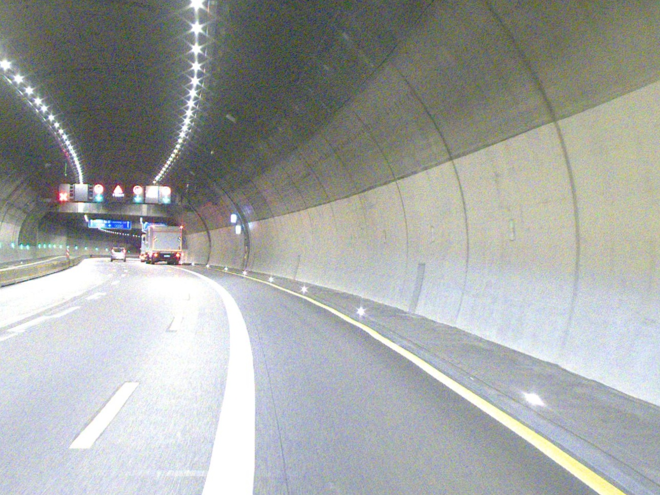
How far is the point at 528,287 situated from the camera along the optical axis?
86.2ft

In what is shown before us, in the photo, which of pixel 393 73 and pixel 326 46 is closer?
pixel 393 73

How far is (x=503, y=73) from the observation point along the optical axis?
2440 centimetres

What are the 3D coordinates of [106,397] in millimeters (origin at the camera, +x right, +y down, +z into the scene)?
(-2192, 1461, 17350)

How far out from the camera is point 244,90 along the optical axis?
61.3 metres

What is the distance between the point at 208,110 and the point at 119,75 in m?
6.82

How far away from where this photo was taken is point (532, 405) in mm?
16799

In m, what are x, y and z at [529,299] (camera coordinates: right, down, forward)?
(2.93, 0.76, 26.03)

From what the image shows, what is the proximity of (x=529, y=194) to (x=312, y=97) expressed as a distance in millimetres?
23932

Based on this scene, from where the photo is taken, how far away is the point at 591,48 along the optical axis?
1900cm

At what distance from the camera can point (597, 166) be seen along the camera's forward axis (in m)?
20.8

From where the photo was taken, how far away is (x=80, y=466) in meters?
12.0

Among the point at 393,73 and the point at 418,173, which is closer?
the point at 393,73

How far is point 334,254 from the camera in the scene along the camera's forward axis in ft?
228

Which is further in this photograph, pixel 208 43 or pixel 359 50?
pixel 208 43

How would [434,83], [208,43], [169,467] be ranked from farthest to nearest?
[208,43]
[434,83]
[169,467]

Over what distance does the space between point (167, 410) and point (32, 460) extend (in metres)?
3.68

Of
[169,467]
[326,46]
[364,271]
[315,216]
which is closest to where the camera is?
[169,467]

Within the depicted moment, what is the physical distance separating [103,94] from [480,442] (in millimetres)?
66497

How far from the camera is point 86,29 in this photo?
54.7 metres

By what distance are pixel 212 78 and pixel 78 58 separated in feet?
16.3

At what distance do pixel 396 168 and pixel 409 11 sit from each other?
52.9 ft

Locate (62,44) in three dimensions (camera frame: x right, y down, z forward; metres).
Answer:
(-8.86, -6.69, 58.54)
